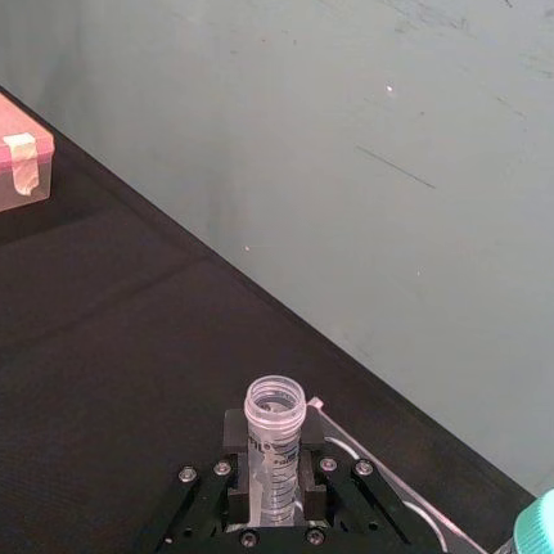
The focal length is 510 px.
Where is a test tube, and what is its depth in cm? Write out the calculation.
Pixel: (274, 400)
Endpoints: (248, 450), (298, 450)
Size in pixels = 298 - 248 = 50 px
Physical size ≈ 1.4 cm
Depth = focal length * physical size / size in pixels = 510 * 1.4 / 50 = 14.3 cm
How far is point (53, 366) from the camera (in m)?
0.286
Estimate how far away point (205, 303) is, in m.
0.353
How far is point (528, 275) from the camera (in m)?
0.597
